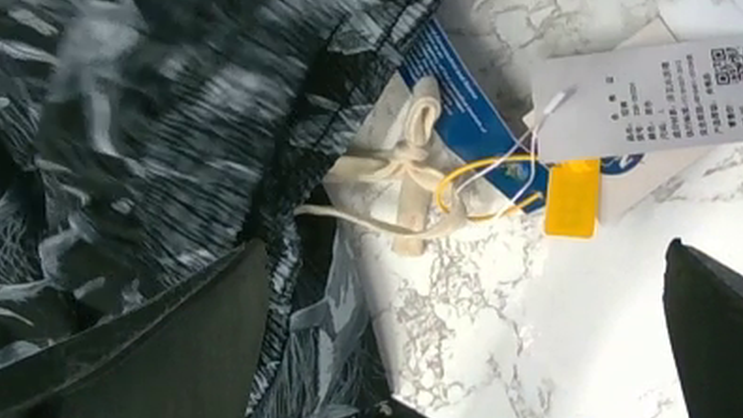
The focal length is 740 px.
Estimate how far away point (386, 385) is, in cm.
35.9
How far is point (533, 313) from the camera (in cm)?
34.1
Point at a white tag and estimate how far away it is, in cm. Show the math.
Pixel: (713, 89)
Opposite edges: (657, 47), (669, 148)
Size in pixels = √((669 - 657)² + (148 - 47)²) = 102 px
Physical size ≈ 4.2 cm
Distance from the camera = focal length × physical size / size in pixels = 740 × 4.2 / 102 = 30.5 cm
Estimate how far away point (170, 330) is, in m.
0.10
